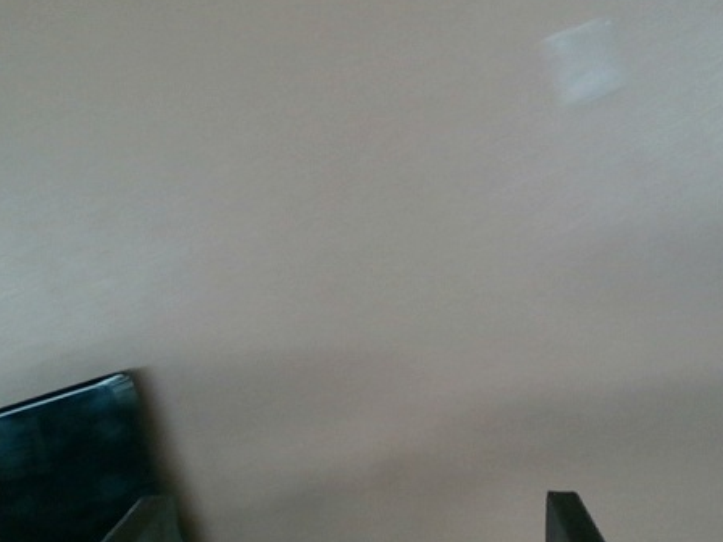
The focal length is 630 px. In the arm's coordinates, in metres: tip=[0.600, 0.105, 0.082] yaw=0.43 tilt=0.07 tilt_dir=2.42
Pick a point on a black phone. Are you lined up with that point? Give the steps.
Black phone: pixel (63, 463)
Spot straight below the gripper: (385, 418)
Gap right in the image: about -0.127 m
Gap up in the image: about -0.014 m
Image right, in the arm's axes = (cos(yaw), sin(yaw)) = (cos(0.43), sin(0.43)) = (0.909, 0.417)
Image up, in the arm's axes = (-sin(yaw), cos(yaw)) = (-0.417, 0.909)
Move = gap right * image right + gap up * image up = -0.127 * (0.909, 0.417) + (-0.014) * (-0.417, 0.909) = (-0.110, -0.066) m
Goal = tip + move = (0.600, 0.105) + (-0.110, -0.066) = (0.490, 0.039) m
Distance to move = sqrt((-0.110)^2 + (-0.066)^2) = 0.128 m
Lined up (within 0.02 m)? 0.128 >= 0.02, so no
